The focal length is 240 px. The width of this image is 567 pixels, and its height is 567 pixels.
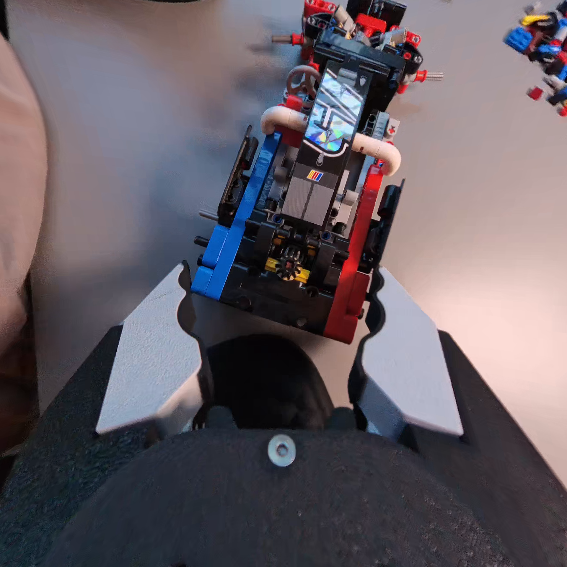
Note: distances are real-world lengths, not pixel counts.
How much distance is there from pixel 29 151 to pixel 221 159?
136 mm

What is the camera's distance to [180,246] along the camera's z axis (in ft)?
0.567

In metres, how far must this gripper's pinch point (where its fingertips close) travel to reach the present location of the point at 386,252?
0.083

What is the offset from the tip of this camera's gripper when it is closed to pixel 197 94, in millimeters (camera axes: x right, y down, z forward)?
(-67, -134, 34)

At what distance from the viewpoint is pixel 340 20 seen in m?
0.159

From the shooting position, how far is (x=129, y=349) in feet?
0.251

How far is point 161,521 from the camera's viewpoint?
41mm

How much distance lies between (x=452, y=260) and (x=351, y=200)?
0.343ft

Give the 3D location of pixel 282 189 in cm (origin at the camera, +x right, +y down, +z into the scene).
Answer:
(-0.1, -5.4, 13.6)

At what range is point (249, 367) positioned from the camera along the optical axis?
0.483 ft

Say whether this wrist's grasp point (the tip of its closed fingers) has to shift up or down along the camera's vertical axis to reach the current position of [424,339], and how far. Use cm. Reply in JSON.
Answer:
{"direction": "down", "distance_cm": 3.3}

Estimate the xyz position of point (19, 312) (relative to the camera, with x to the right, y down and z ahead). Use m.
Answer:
(-0.175, 0.020, 0.158)

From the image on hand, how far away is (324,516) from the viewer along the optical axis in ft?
0.135

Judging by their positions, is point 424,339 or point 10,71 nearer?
point 424,339

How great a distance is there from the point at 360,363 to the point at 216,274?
0.274ft

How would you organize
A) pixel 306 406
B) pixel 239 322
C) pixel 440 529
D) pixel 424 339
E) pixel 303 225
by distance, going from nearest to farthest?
1. pixel 440 529
2. pixel 424 339
3. pixel 303 225
4. pixel 306 406
5. pixel 239 322

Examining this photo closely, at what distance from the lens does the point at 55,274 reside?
166 millimetres

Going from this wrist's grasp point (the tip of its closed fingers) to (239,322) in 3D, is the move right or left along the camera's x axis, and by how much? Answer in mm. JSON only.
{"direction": "left", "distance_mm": 31}

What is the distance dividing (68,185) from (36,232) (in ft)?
0.130

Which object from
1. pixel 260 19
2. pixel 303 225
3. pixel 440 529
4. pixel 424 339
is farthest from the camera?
pixel 260 19

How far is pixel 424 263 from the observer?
0.180m

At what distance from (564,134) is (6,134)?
43.1 centimetres

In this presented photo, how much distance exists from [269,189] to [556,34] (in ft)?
0.968

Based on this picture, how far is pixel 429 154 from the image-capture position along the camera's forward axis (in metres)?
0.191

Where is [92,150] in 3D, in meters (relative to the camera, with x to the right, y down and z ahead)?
(-0.142, -0.099, 0.177)

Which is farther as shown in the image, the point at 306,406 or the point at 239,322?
the point at 239,322

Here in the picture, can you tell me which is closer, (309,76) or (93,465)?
(93,465)
